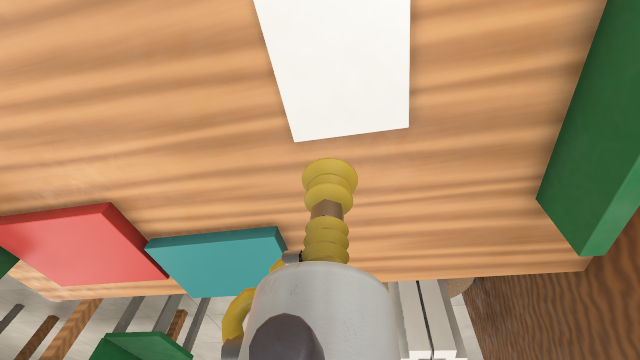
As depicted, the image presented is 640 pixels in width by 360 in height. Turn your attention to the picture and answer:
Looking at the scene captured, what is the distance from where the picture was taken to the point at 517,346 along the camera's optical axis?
915 mm

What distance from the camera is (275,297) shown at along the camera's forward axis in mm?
66

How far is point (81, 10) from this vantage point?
0.317m

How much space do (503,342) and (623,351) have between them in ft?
2.055

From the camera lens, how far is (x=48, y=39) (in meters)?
0.339

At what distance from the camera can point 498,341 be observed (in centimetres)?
107.6

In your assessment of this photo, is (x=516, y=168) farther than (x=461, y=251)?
No

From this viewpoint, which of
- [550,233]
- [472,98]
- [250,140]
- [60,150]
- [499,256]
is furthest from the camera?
[499,256]

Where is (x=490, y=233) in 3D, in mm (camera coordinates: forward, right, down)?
(511, 311, 98)

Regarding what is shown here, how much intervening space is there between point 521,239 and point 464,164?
0.227 m

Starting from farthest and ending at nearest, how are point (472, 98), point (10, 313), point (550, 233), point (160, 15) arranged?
point (10, 313), point (550, 233), point (472, 98), point (160, 15)

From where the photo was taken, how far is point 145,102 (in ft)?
1.264

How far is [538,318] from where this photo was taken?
0.762 metres

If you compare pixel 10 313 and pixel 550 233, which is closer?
pixel 550 233

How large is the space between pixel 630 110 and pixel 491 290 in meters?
1.014

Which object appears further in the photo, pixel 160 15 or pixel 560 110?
pixel 560 110

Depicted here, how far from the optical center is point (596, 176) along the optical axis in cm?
32.2

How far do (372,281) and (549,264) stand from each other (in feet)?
2.214

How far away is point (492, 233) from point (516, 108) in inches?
9.89

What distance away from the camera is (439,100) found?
1.173 feet

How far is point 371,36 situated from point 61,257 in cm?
75.0

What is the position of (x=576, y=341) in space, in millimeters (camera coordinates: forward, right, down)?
(616, 564, 355)

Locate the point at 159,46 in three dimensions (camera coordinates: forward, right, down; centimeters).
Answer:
(33.6, -19.3, -16.0)
